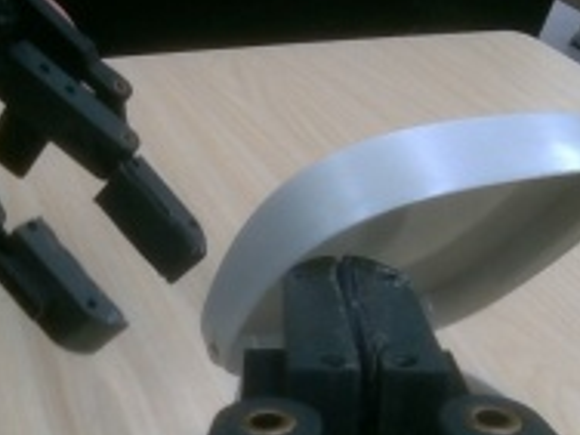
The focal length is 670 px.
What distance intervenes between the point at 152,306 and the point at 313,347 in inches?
9.44

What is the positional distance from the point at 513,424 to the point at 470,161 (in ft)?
0.12

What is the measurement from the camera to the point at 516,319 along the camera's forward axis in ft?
1.12

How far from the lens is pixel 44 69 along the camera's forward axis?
221mm

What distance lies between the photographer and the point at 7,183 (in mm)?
366

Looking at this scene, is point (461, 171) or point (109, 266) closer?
point (461, 171)

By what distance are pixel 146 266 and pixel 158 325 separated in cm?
4.0

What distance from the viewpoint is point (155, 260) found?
0.764 feet

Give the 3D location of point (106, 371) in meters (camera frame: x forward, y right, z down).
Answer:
(0.275, -0.077, 0.064)

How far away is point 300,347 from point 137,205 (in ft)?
0.51

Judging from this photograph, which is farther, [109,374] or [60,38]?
[109,374]

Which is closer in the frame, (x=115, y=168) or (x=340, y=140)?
(x=115, y=168)

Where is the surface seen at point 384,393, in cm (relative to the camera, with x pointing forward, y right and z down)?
(7.5, 1.1, 2.0)

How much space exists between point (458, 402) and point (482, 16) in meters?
1.36

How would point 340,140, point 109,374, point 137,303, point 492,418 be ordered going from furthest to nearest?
1. point 340,140
2. point 137,303
3. point 109,374
4. point 492,418

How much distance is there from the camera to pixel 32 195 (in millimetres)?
361

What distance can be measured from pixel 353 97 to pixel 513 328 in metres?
0.24

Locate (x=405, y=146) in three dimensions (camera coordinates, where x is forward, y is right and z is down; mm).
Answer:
(93, 16, -10)

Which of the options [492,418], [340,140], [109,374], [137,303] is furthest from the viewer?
[340,140]

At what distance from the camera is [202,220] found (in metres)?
0.37

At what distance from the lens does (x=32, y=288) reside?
0.18 metres

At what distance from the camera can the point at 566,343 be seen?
0.33 m

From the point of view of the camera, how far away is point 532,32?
141.1cm
